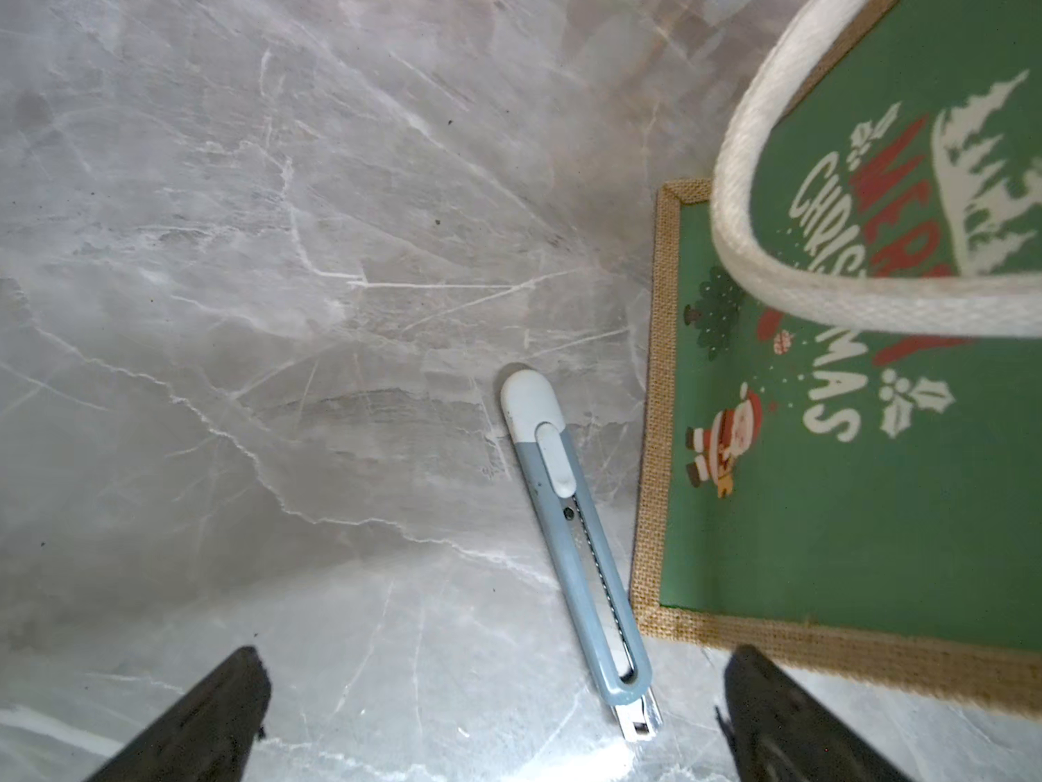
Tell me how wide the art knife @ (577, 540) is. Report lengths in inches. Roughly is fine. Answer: 1 in
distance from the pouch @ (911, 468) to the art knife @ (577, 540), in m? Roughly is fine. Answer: 0.12 m
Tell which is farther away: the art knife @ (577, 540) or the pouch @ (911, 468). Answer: The art knife
